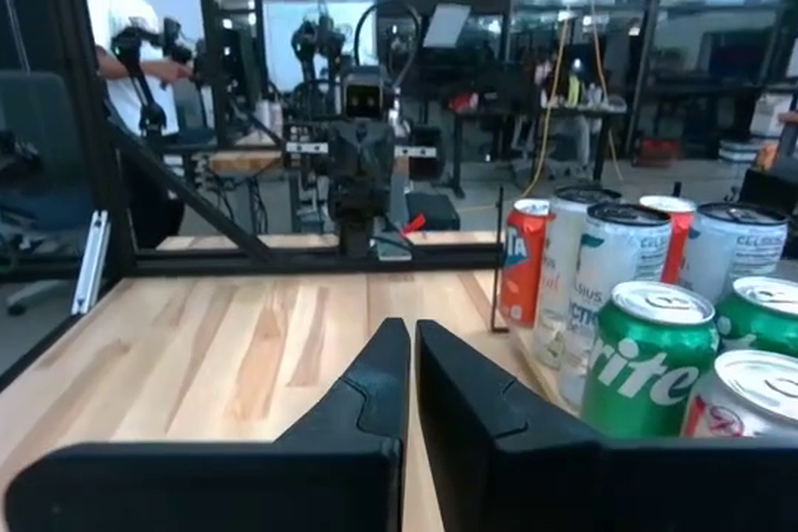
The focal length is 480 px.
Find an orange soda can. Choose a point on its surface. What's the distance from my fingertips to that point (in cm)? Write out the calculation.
Where the fingertips would meet: at (421, 345), depth ≈ 10.9 cm
Orange soda can: at (528, 220), depth ≈ 45.8 cm
Ahead = object depth - fingertip depth = 45.8 - 10.9 = 34.9 cm
Right of the fingertips ≈ 13.6 cm
Down from the fingertips ≈ -5.9 cm
Total distance = √(ahead² + right² + down²) = √(34.9² + 13.6² + (-5.9)²) = 37.9 cm
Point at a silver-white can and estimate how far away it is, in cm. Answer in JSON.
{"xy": [574, 198], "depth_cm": 39.4}
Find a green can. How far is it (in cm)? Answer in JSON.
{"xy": [652, 355], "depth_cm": 26.3}
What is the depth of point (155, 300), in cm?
66.4
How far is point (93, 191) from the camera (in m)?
0.67
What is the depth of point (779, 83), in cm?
405.9
